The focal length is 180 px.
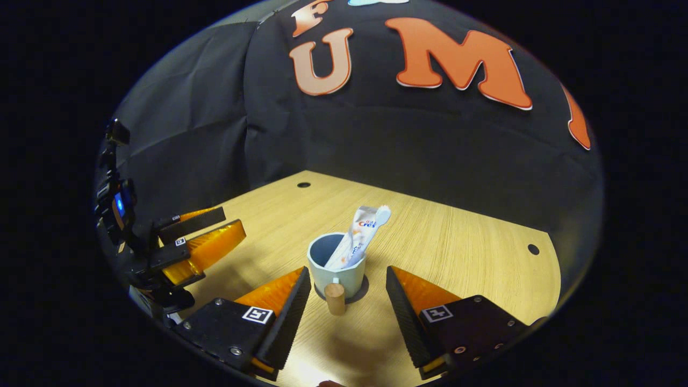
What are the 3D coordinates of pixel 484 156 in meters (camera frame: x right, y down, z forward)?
(0.367, -0.125, 0.332)

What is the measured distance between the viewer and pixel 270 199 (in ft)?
1.78

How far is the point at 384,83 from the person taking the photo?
1.209 ft

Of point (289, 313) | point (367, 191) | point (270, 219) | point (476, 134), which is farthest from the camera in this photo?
point (367, 191)

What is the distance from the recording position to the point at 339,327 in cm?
19.1

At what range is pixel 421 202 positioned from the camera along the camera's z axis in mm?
511

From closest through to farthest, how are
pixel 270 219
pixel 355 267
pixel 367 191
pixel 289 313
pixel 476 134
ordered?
pixel 289 313
pixel 355 267
pixel 476 134
pixel 270 219
pixel 367 191

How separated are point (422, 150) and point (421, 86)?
211 mm

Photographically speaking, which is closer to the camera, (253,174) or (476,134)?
(476,134)

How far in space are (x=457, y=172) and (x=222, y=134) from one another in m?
0.91

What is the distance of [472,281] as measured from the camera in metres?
0.24

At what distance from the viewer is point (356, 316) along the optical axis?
0.21 m

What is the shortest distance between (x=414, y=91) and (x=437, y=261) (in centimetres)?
46.6

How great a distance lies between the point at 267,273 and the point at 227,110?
0.72m

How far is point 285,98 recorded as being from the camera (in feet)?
1.73

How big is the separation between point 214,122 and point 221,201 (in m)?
0.48

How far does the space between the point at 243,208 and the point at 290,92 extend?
0.50 m

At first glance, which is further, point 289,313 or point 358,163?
point 358,163

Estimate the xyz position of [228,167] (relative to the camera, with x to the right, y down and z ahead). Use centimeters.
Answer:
(-55.2, -16.3, 66.4)

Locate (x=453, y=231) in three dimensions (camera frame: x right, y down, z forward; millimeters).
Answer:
(283, 99, 382)

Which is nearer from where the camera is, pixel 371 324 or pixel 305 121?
pixel 371 324

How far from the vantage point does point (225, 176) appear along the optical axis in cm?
68.7

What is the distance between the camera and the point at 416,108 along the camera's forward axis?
0.37m
